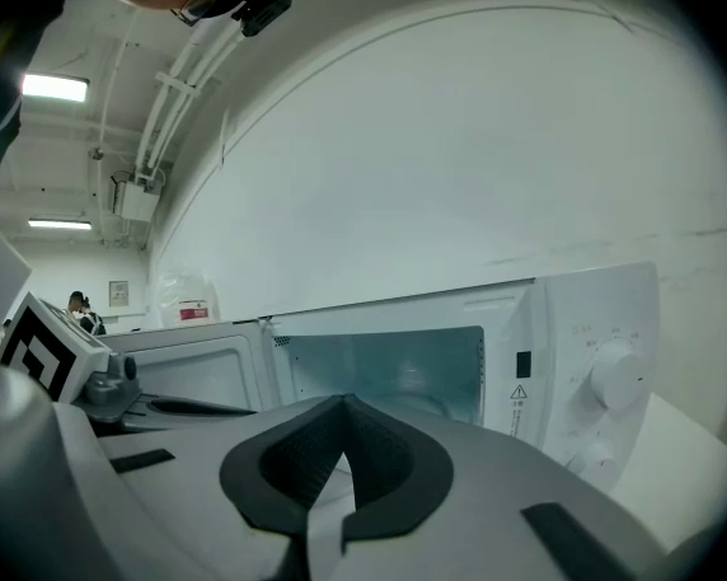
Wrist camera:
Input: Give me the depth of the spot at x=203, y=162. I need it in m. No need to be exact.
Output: 1.22 m.
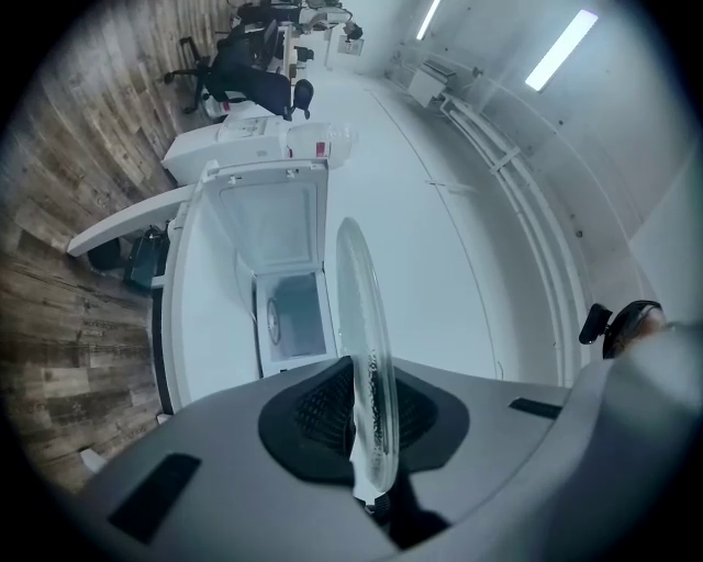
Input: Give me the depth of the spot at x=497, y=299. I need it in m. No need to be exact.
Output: 1.15 m.
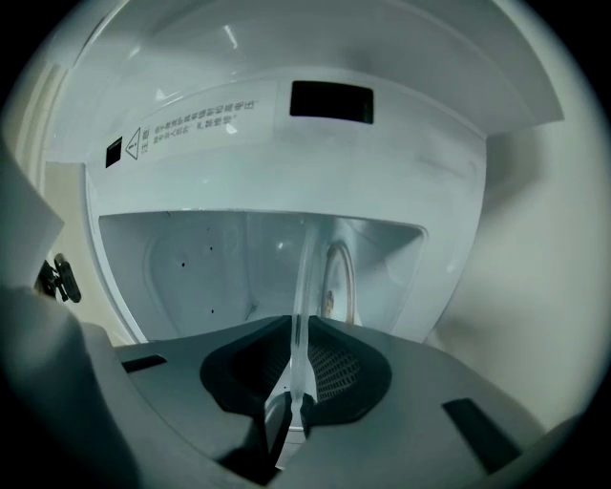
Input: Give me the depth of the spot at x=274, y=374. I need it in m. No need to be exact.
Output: 0.08 m.
